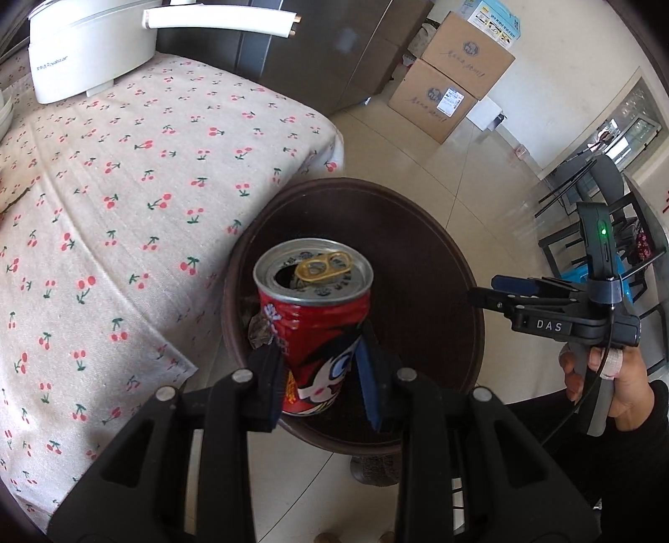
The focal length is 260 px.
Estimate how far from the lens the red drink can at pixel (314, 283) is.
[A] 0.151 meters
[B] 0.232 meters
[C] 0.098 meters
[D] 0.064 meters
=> C
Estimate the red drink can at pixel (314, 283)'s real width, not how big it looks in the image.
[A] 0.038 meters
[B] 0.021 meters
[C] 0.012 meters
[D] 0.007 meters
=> A
